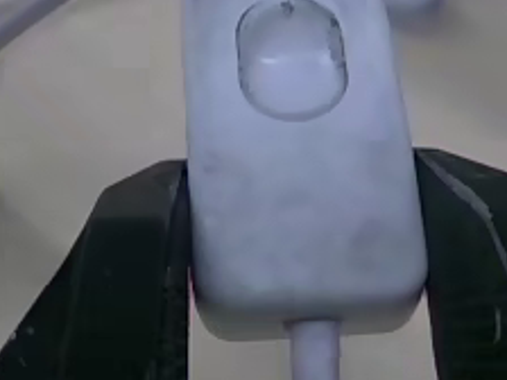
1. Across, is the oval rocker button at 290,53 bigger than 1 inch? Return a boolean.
false
